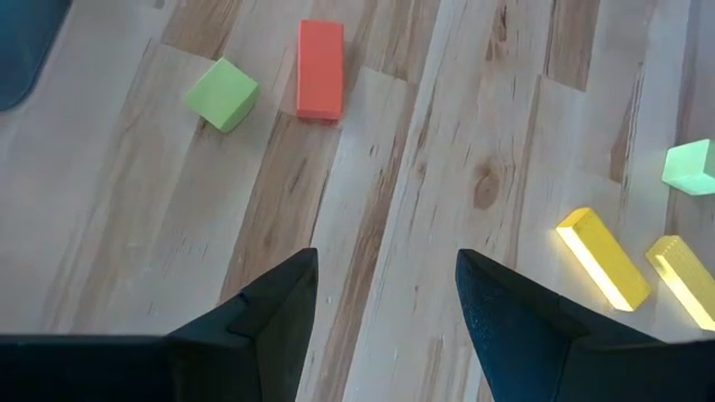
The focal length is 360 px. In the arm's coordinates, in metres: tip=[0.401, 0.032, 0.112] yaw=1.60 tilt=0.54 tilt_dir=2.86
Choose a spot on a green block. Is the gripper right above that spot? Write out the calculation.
Green block: at (221, 96)
Going straight down, the gripper lands at: (341, 266)
Error right in the picture ≈ -0.075 m
Error up in the picture ≈ 0.100 m
Picture right, in the arm's axes = (cos(yaw), sin(yaw)) = (cos(1.60), sin(1.60)) = (-0.029, 1.000)
Picture up, in the arm's axes = (-sin(yaw), cos(yaw)) = (-1.000, -0.029)
Move = error right × picture right + error up × picture up = -0.075 × (-0.029, 1.000) + 0.100 × (-1.000, -0.029) = (-0.098, -0.078) m
Target = tip + move = (0.401, 0.032) + (-0.098, -0.078) = (0.303, -0.046) m
Distance to move = √((-0.098)² + (-0.078)²) = 0.125 m
Lined up (within 0.02 m)? 0.125 ≥ 0.02, so no
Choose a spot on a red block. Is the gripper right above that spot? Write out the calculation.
Red block: at (318, 94)
Going straight down, the gripper lands at: (341, 266)
Error right in the picture ≈ -0.017 m
Error up in the picture ≈ 0.108 m
Picture right, in the arm's axes = (cos(yaw), sin(yaw)) = (cos(1.60), sin(1.60)) = (-0.029, 1.000)
Picture up, in the arm's axes = (-sin(yaw), cos(yaw)) = (-1.000, -0.029)
Move = error right × picture right + error up × picture up = -0.017 × (-0.029, 1.000) + 0.108 × (-1.000, -0.029) = (-0.108, -0.020) m
Target = tip + move = (0.401, 0.032) + (-0.108, -0.020) = (0.293, 0.012) m
Distance to move = √((-0.108)² + (-0.020)²) = 0.110 m
Lined up (within 0.02 m)? 0.110 ≥ 0.02, so no
